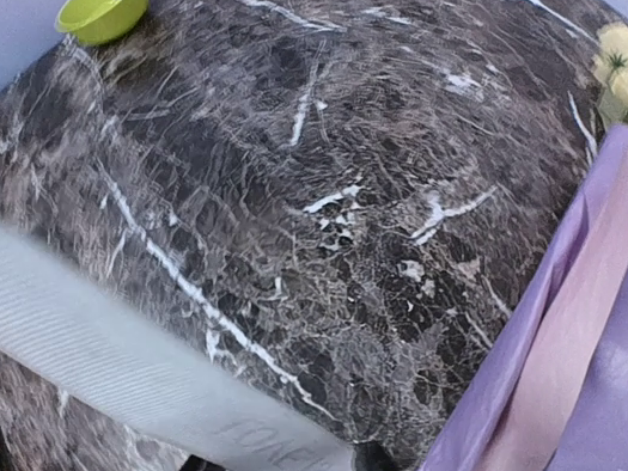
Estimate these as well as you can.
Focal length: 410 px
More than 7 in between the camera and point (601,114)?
yes
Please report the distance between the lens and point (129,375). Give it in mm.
78
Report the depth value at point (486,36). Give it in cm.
31
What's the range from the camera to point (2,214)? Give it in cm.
32
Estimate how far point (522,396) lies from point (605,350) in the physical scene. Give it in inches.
2
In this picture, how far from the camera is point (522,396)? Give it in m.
0.17
